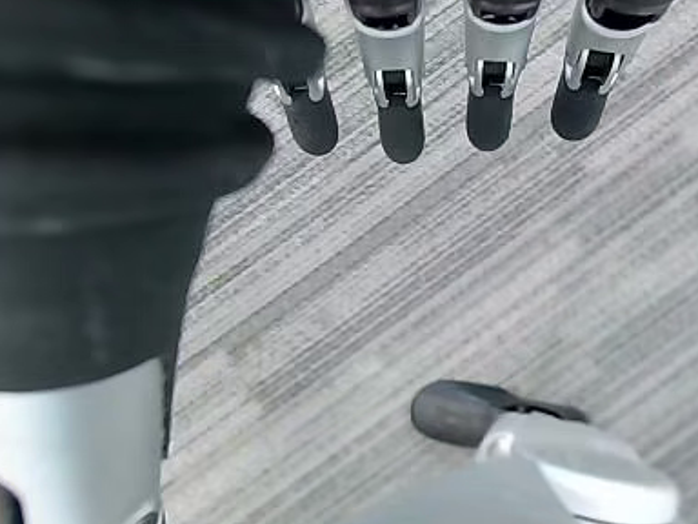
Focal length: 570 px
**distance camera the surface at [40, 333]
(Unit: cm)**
6.8 centimeters

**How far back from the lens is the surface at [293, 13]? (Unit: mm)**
64 millimeters

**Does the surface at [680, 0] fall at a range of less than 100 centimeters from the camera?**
yes

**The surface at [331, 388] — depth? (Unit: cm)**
59.4 centimeters

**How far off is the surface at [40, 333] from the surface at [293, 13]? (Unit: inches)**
1.8 inches

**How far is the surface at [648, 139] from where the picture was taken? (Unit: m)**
0.557 meters

